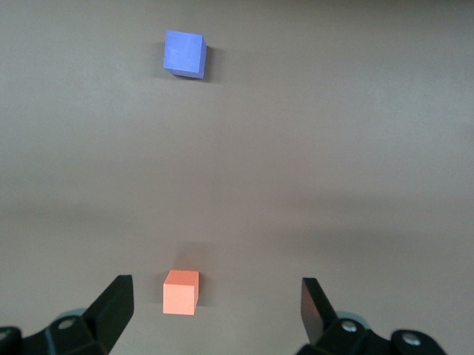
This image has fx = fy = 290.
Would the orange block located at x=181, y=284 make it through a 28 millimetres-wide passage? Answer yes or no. no
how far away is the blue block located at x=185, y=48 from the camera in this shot 46.7 centimetres
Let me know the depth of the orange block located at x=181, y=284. 55.5 centimetres
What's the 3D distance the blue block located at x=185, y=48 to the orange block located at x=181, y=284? 42.9 centimetres
